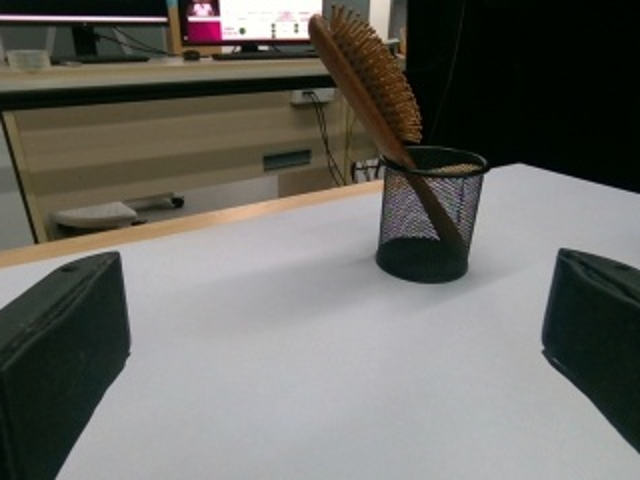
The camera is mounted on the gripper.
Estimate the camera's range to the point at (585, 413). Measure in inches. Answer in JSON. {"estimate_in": 9.9}
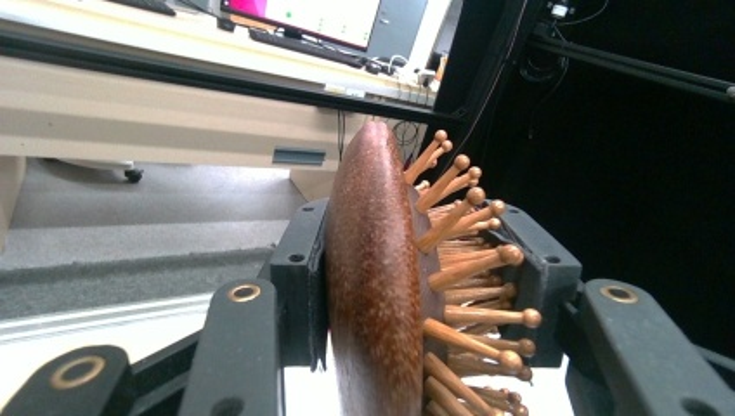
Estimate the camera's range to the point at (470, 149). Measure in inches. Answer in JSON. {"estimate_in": 53.3}
